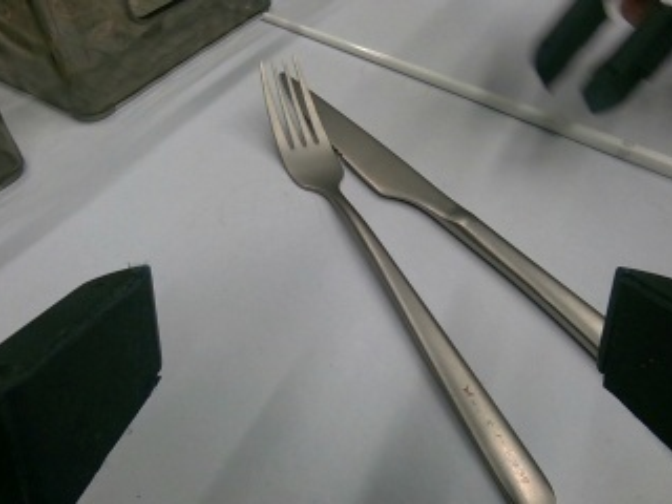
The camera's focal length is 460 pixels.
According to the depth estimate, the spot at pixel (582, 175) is 0.214 m from the camera.
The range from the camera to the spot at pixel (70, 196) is 0.176 m.
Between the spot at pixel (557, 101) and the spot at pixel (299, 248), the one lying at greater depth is the spot at pixel (557, 101).
